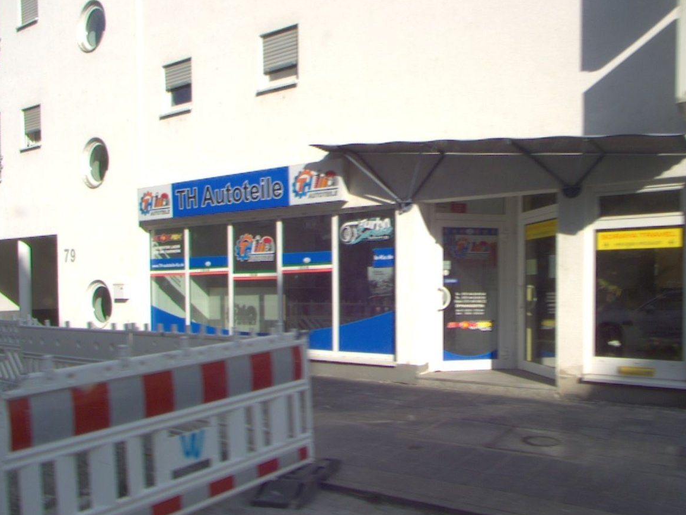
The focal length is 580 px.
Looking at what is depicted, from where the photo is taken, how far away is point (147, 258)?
11778mm

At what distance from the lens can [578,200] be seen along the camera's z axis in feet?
22.8

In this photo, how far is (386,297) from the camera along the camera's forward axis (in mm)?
8599

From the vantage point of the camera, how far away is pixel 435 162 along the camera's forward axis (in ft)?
26.5

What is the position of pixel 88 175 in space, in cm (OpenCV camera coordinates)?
(-537, -165, 1287)

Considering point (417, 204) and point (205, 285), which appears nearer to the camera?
point (417, 204)

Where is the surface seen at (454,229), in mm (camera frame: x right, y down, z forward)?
(1656, -395, 8556)

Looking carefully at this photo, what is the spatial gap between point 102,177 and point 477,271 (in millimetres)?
8892

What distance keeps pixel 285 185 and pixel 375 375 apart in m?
3.22

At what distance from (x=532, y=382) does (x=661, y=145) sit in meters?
3.15

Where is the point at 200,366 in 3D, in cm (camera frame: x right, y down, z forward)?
(-89, 66, 367)

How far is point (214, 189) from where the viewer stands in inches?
406

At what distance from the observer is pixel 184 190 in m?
10.7

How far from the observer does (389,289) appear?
8.53 metres

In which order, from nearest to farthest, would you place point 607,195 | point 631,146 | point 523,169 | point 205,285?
point 631,146 < point 607,195 < point 523,169 < point 205,285

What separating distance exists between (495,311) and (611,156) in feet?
10.9

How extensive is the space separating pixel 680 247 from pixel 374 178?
13.1 feet

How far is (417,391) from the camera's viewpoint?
768cm

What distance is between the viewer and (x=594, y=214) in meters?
6.89

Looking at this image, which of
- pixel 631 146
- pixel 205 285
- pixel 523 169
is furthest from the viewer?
pixel 205 285

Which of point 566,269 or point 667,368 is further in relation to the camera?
point 566,269

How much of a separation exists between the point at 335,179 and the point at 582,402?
4572mm
